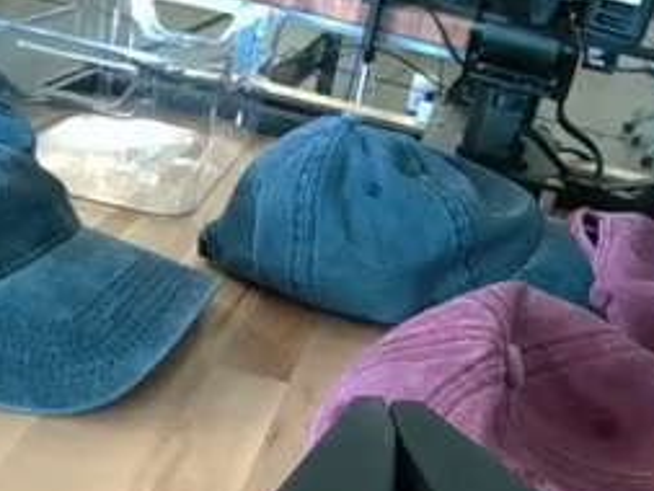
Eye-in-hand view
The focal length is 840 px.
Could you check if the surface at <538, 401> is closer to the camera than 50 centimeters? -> yes
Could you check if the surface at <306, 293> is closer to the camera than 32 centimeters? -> no
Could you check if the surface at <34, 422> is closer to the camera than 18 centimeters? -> no
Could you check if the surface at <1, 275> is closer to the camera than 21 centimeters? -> no
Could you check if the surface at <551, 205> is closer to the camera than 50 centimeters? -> no
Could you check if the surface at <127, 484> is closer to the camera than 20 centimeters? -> no
